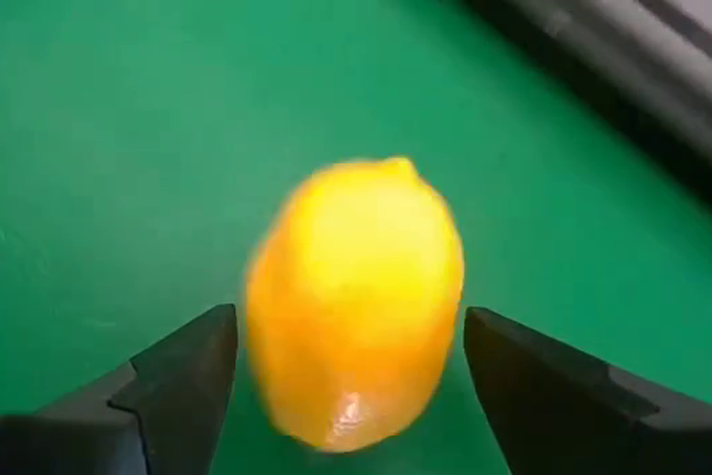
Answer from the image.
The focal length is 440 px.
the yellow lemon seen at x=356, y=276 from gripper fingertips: 2.4 cm
